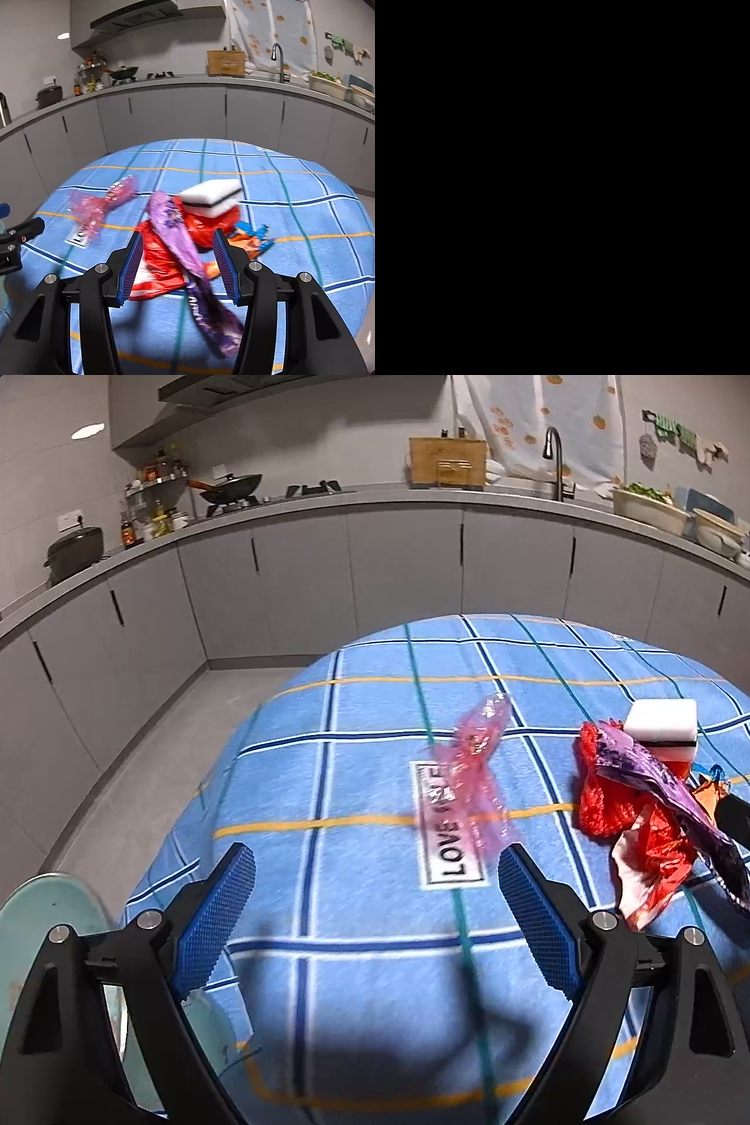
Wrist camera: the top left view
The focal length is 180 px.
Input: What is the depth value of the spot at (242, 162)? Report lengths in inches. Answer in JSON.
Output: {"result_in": 14.9}
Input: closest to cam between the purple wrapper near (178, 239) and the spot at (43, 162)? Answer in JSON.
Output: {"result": "purple wrapper near (178, 239)"}
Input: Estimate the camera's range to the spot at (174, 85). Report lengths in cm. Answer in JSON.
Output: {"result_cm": 123.1}
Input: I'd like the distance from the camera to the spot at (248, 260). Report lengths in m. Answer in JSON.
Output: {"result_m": 0.084}
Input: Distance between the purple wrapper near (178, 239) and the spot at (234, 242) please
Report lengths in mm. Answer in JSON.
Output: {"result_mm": 66}
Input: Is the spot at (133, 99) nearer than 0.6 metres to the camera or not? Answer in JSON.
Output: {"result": false}
